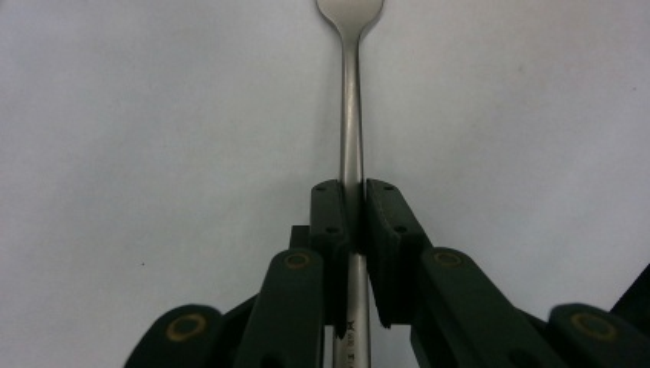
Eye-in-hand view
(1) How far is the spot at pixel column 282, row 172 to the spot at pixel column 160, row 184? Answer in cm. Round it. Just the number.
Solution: 4
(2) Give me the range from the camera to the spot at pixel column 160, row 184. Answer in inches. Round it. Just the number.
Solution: 4
